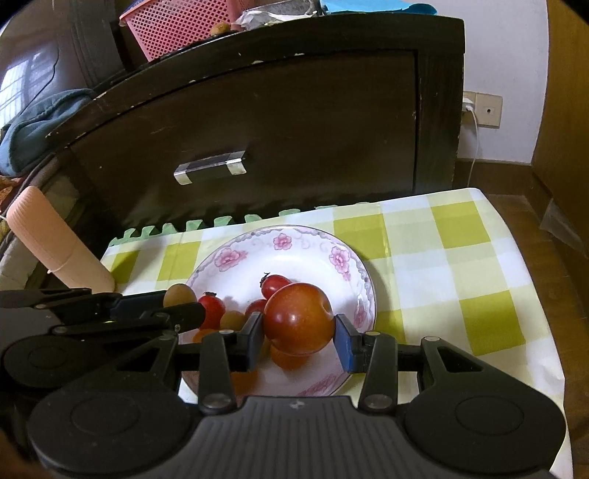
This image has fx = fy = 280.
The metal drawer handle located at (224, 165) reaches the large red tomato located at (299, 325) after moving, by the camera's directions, 8.0 cm right, 13.1 cm down and 15.2 cm back.
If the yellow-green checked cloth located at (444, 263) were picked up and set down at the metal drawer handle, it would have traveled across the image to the left.
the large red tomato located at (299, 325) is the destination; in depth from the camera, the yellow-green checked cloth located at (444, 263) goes closer
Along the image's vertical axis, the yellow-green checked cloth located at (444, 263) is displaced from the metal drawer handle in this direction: down.
